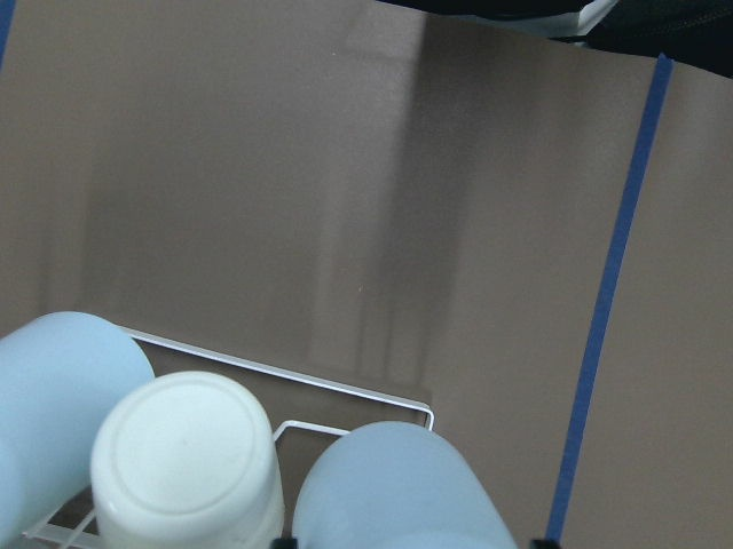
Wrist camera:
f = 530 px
Which of the point at 111,461 or the point at 81,32 is the shorter distance from the camera? Reply in plain English.
The point at 111,461 is closer to the camera.
the depth at the point at 384,57? Reply in plain English.
The point at 384,57 sits about 32.7 cm away.
So how far is the point at 550,135 from the point at 173,24? Reply in plain English.
Close to 24.2 cm.
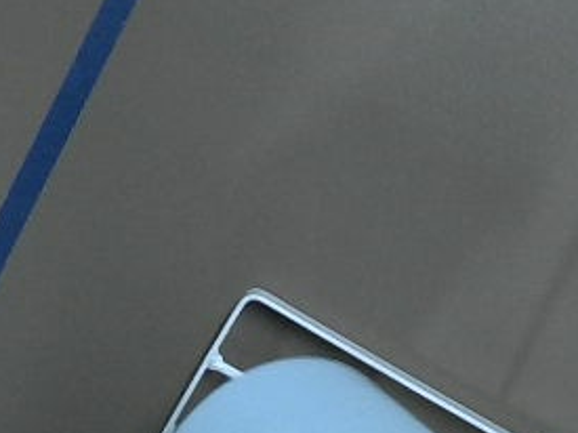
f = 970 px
the depth at the point at 425,333? Reply in plain English.
The point at 425,333 sits about 32.9 cm away.
So how far is the point at 471,429 from the point at 26,167? Reply in plain English.
Close to 17.5 cm.
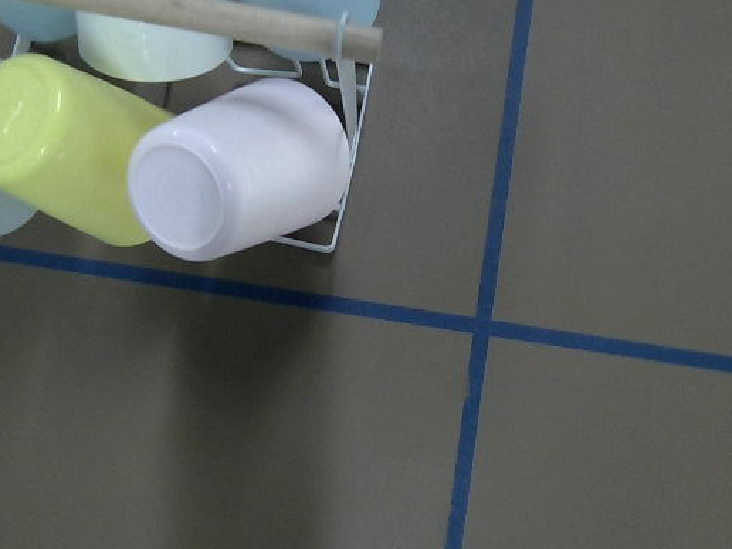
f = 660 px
the depth at the point at 145,492? Reply in plain English.
The point at 145,492 sits about 39.4 cm away.
So how far is the point at 145,492 from the point at 281,109? Reply in plain English.
Close to 25.2 cm.
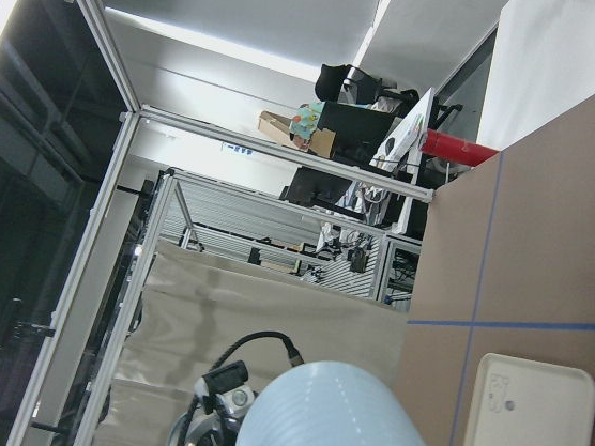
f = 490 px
the depth at the point at 505,231? Reply in plain English.
The point at 505,231 sits about 101.9 cm away.
So how far is the point at 430,101 from the point at 505,231? Reply in plain English.
Close to 136.3 cm.
